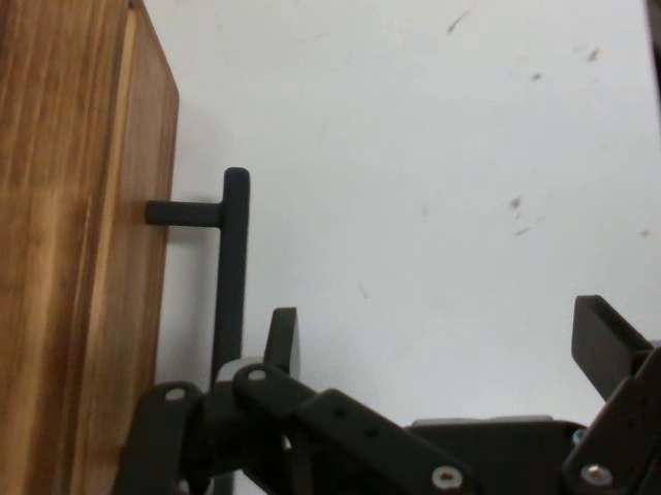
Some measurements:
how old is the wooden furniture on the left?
can't tell from the photo
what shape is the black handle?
a long, straight bar
Depth reading at the spot at pixel (x=517, y=298)? (in centimeters) Just the number.
40.0
The spot at pixel (x=468, y=56) vs the spot at pixel (x=114, y=315): is the first one farther from the camera? Write 1 for yes and 0 for no.
1
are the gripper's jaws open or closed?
open
Estimate the distance from the camera to the black bar handle at (x=232, y=268). (in centimeters) Just the number.
32.9
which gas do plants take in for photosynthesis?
carbon dioxide
